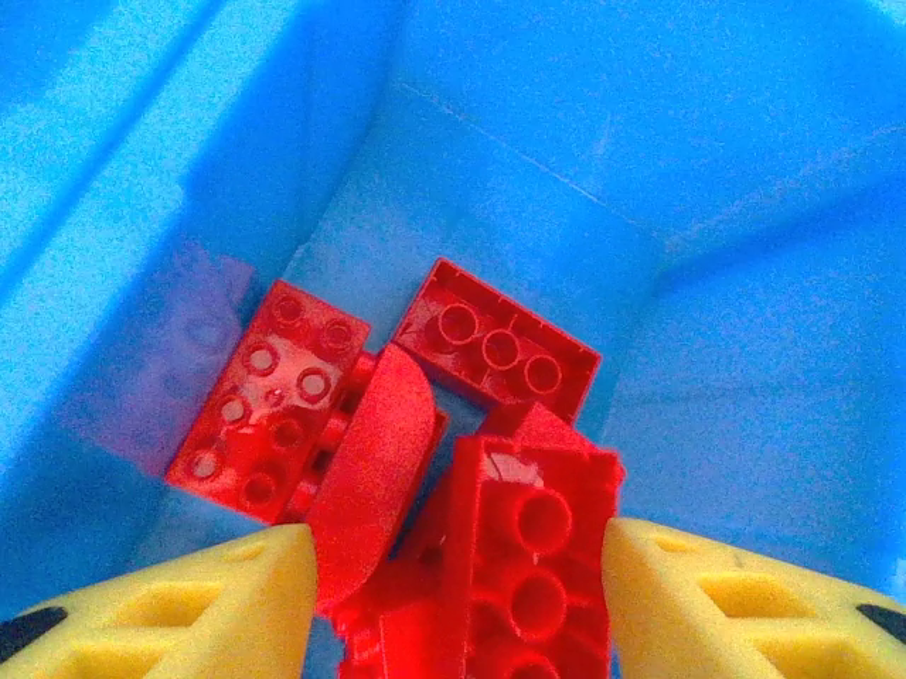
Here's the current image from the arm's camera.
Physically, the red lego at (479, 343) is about 6.3 centimetres in length.
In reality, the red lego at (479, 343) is 3.3 centimetres wide.
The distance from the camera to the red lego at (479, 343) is 17.7 centimetres.
